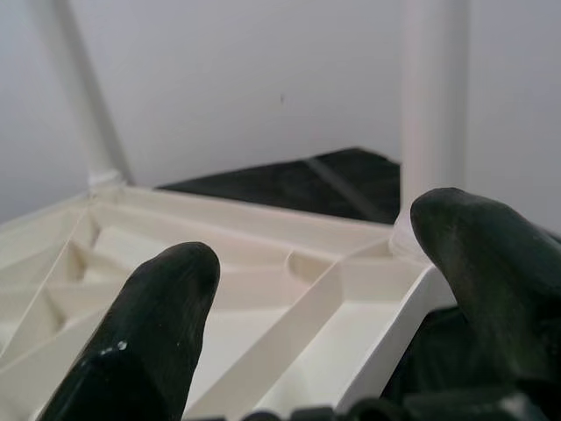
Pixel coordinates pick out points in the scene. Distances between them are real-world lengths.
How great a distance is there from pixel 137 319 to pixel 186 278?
1.8 cm

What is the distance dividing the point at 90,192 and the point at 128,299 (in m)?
0.572

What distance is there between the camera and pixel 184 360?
0.074 metres

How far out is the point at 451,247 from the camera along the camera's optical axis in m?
0.081

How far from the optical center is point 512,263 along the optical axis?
6.3 centimetres

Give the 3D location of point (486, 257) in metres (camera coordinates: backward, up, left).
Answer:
(-0.069, -0.010, -0.040)

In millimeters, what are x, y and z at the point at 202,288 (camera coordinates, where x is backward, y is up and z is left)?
(-87, -20, 19)

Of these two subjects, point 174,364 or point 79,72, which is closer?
point 174,364

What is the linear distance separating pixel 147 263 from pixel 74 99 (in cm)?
57.1

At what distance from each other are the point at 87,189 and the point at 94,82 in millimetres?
171

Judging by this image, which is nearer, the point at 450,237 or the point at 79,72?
the point at 450,237

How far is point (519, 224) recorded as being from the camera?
0.070 meters

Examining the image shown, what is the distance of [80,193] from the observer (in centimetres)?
56.6

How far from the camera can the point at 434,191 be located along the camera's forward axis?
96mm

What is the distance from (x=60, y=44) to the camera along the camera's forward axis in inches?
21.01

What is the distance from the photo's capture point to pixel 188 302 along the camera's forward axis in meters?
0.079

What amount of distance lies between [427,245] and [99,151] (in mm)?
574

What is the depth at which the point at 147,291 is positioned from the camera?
0.224 ft

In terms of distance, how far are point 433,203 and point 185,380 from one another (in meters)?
0.072

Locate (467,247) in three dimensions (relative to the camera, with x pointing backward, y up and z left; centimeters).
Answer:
(-7.5, -0.9, -3.9)
